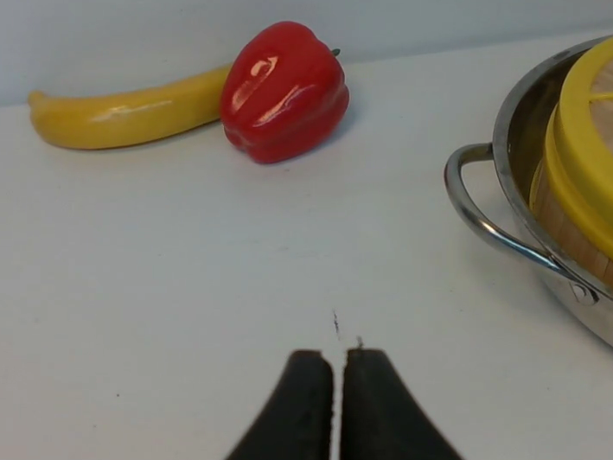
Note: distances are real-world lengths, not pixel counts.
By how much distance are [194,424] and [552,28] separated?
44.5cm

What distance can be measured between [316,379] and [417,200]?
40.1 cm

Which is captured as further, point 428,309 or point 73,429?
point 428,309

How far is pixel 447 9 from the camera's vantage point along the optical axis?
1.995ft

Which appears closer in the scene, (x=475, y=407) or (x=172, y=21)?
(x=475, y=407)

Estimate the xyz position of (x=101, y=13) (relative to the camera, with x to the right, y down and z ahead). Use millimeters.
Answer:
(-146, -155, 559)

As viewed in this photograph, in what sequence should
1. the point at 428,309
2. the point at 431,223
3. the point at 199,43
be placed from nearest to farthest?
the point at 428,309, the point at 431,223, the point at 199,43

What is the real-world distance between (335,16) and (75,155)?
22.0 cm

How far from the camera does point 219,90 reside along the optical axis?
0.546 metres

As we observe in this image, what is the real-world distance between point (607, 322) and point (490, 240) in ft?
0.212

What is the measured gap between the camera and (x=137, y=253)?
46.8 centimetres

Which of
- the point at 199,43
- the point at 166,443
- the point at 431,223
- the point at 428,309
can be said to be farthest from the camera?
the point at 199,43

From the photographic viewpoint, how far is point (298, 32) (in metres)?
0.511

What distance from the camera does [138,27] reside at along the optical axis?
0.572 meters

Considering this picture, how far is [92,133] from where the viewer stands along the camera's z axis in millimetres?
527

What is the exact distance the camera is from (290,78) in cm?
49.3

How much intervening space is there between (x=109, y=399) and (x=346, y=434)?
1.018 feet

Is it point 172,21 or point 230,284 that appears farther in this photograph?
point 172,21

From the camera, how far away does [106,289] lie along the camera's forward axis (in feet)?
1.468

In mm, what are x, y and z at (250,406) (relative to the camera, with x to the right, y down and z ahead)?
(-28, 87, 388)

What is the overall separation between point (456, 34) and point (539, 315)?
0.286m

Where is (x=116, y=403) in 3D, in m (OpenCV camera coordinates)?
(-0.094, 0.086, 0.392)

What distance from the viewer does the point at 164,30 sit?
577mm
